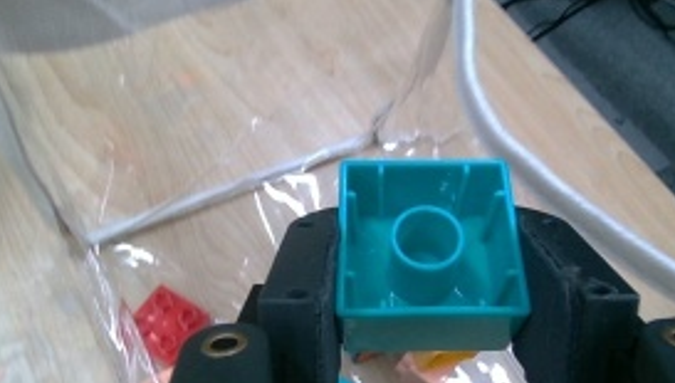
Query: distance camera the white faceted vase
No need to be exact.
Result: No white faceted vase in view, so I can't say.
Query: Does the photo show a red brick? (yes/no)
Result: yes
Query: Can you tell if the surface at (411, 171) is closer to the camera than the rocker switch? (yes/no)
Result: No rocker switch in view, so I can't say.
